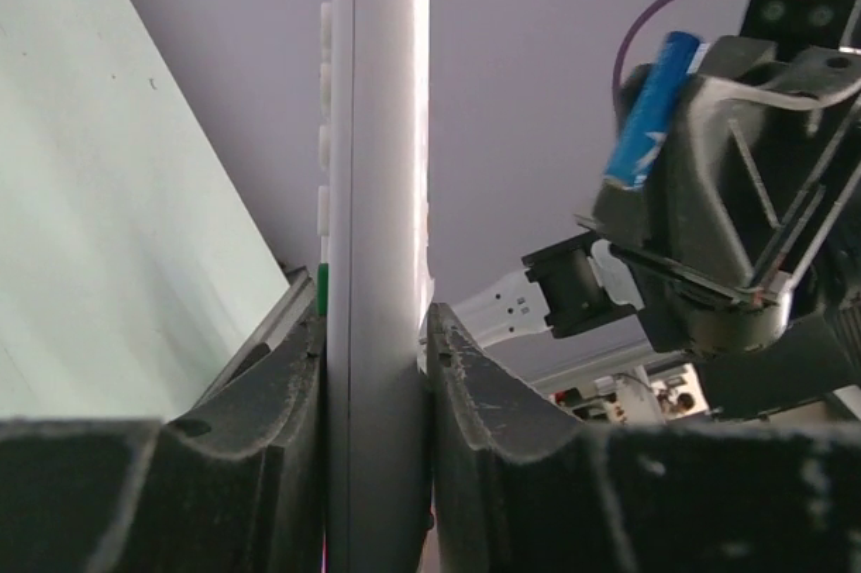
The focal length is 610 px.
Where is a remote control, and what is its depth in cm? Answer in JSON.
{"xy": [375, 164], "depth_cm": 10.4}
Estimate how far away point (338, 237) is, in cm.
10.4
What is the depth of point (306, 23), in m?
0.80
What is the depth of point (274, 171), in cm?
86.6
